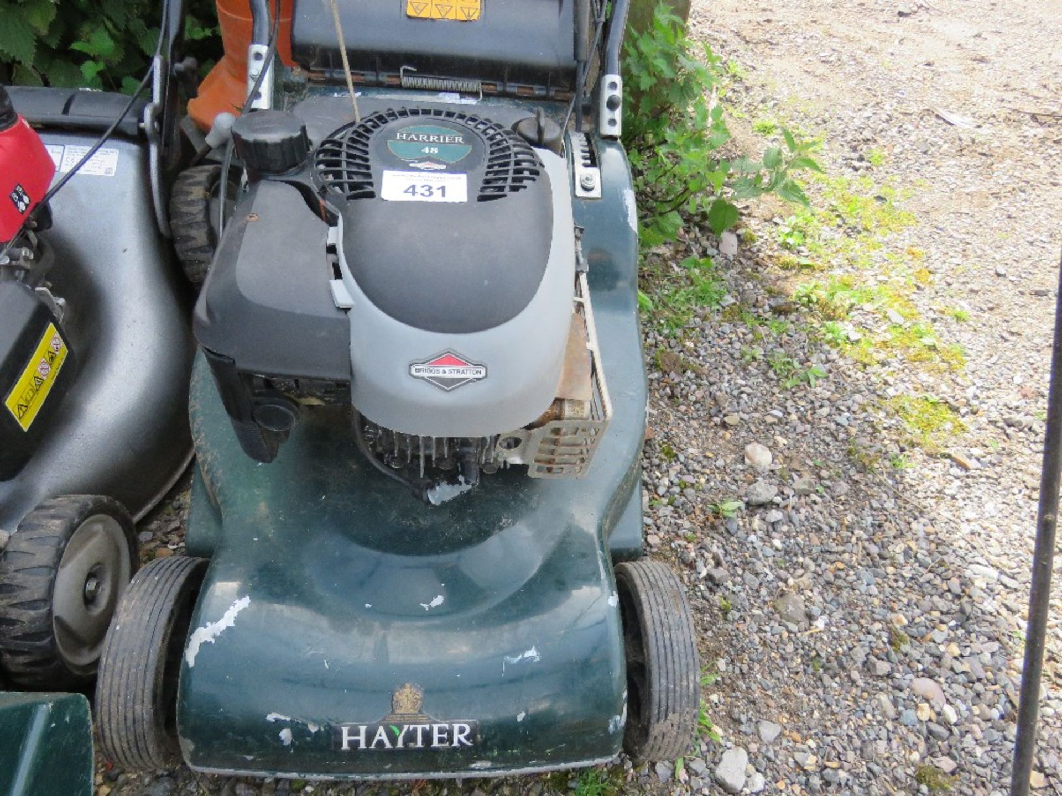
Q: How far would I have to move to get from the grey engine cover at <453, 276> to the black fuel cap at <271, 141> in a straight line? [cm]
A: 22.4 centimeters
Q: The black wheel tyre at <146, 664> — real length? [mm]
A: 199 millimeters
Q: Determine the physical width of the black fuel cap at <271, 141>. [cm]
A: 6.9 centimeters
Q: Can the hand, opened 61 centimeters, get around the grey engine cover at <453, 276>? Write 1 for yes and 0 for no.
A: 1
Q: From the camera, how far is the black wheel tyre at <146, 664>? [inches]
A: 51.3 inches
